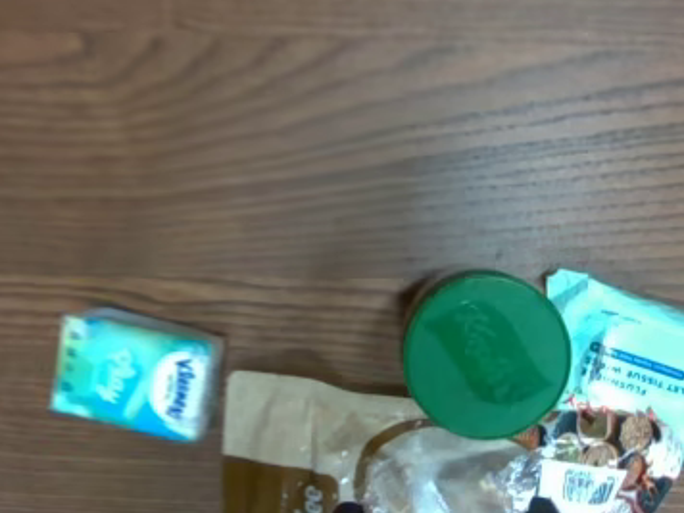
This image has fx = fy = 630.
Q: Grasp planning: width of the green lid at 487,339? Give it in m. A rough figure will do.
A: 0.06 meters
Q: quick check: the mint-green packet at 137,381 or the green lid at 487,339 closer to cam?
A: The green lid
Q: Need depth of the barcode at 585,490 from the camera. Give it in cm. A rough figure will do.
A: 29 centimeters
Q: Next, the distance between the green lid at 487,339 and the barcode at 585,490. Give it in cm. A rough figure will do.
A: 10 centimeters
